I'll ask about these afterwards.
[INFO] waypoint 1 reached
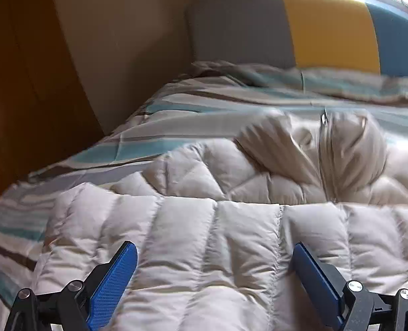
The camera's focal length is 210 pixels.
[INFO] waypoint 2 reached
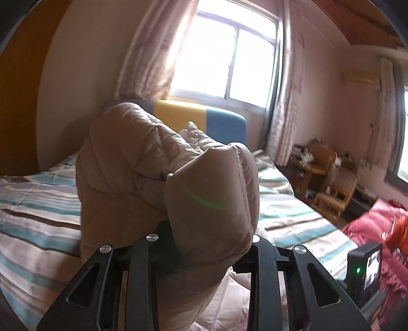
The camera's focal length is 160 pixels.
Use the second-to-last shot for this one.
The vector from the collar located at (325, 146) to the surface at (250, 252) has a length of 118 mm.
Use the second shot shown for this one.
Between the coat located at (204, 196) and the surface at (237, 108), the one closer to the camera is the coat located at (204, 196).
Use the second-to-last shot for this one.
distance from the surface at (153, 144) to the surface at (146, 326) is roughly 339 mm
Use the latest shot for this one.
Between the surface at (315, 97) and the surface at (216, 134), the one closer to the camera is the surface at (216, 134).
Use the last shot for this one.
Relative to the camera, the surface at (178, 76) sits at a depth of 1233 mm.
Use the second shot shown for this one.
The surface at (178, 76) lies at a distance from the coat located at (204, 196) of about 1465 mm.
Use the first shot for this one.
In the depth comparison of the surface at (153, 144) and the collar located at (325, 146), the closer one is the collar located at (325, 146).
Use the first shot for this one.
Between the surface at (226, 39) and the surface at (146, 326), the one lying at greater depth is the surface at (226, 39).
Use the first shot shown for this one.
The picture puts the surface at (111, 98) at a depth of 1316 mm.
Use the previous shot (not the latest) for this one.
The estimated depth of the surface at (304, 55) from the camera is 607 mm.
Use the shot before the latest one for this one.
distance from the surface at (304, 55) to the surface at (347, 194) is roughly 679 mm
